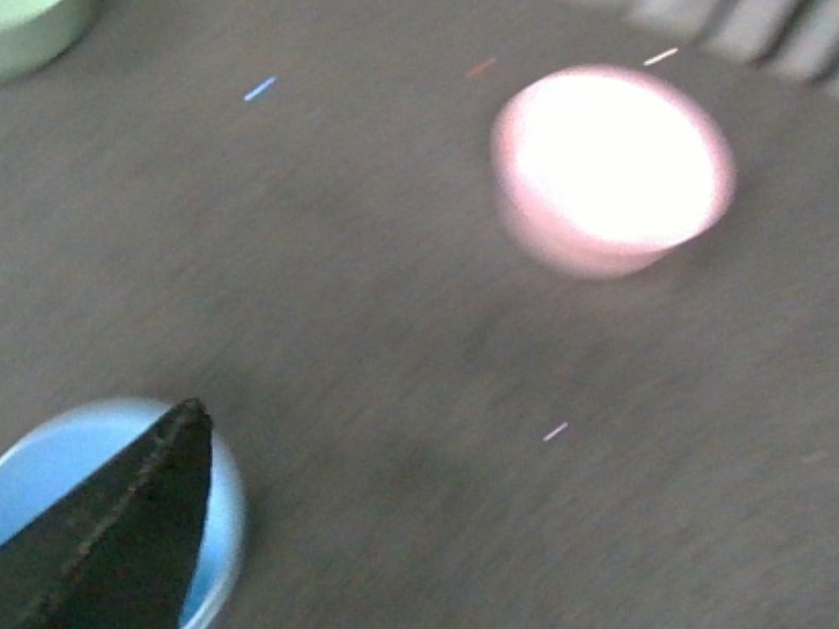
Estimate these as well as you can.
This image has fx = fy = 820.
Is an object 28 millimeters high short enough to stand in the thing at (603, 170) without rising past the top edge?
Yes
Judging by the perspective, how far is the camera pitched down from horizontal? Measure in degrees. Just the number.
59
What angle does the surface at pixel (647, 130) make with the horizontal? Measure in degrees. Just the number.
62
